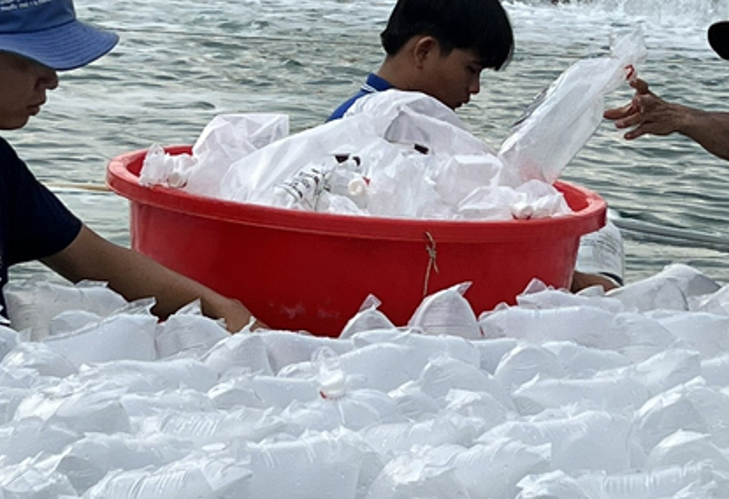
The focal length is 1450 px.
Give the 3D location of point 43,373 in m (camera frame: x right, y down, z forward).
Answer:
(-0.49, 0.19, 2.25)

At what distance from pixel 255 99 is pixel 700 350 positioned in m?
5.08

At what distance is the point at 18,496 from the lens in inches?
67.8

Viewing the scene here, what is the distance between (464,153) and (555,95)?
0.24 m

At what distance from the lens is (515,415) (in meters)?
2.20

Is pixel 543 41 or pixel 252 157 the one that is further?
pixel 543 41

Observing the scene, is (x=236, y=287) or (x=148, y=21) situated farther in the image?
(x=148, y=21)

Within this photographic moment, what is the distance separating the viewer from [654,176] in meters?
5.99

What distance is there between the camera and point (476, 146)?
3.06 metres

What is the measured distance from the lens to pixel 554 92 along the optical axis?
312 cm

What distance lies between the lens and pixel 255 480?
1.87 m

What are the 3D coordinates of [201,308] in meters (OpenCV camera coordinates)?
(-0.31, 0.11, 2.74)

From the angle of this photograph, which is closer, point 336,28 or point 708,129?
point 708,129

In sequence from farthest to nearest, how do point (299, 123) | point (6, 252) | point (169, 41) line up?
point (169, 41) > point (299, 123) > point (6, 252)

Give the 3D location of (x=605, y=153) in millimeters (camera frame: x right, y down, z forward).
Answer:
(1070, -425, 6419)

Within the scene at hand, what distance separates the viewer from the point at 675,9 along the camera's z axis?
45.9 ft

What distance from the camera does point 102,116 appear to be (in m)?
6.58

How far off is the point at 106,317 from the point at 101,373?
411 mm

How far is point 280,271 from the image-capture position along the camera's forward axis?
2823 mm

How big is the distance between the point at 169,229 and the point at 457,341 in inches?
30.6

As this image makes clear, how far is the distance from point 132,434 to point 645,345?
1.09m

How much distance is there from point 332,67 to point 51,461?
7.42 m

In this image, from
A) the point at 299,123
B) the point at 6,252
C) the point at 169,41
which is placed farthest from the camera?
the point at 169,41
